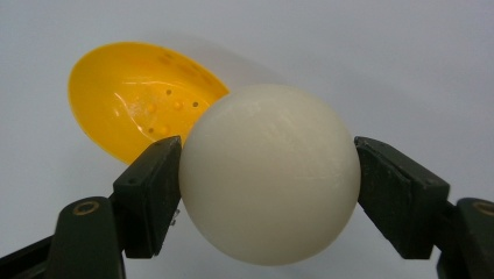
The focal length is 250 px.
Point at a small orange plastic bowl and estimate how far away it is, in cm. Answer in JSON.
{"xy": [142, 91], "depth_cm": 19.1}
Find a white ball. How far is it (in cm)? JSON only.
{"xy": [269, 165], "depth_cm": 8.4}
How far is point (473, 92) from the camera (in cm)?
17.9
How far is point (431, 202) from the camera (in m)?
0.07
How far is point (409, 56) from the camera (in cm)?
19.0
